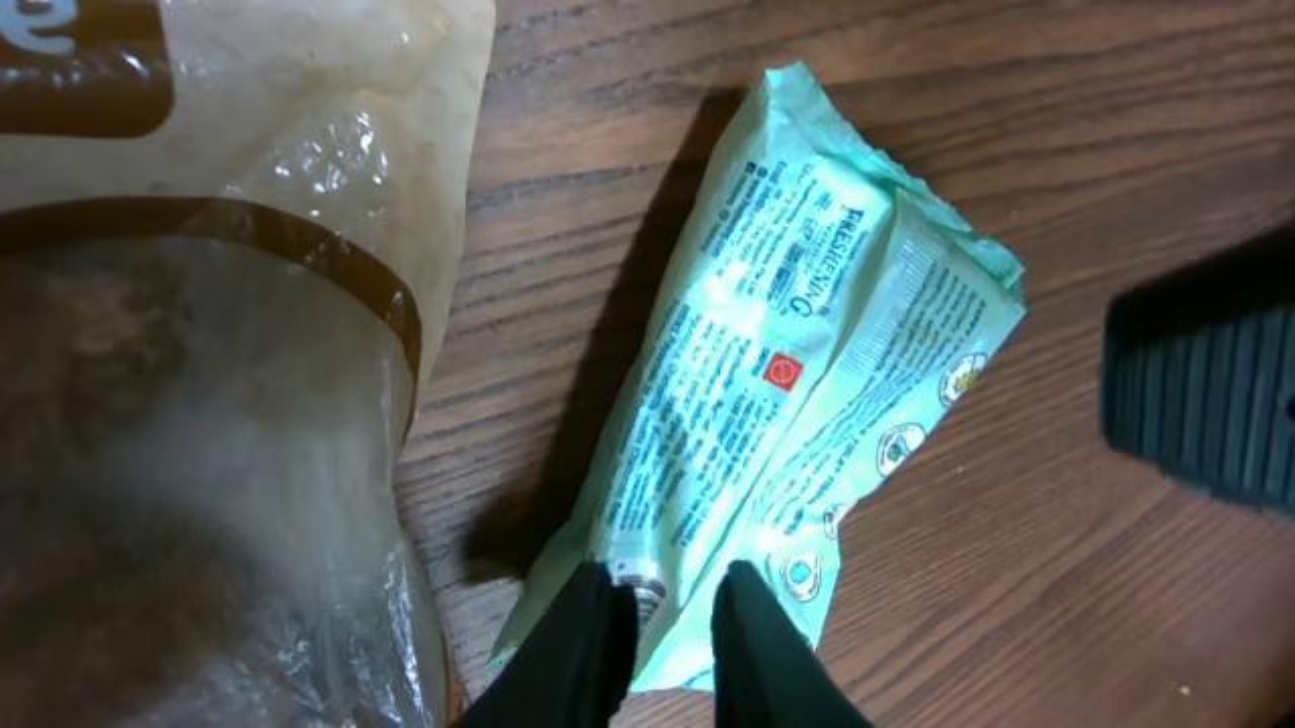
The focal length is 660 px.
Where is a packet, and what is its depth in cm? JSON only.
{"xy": [810, 385], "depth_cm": 11.3}
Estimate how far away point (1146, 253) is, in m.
0.20
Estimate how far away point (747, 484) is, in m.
0.11
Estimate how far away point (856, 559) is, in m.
0.18
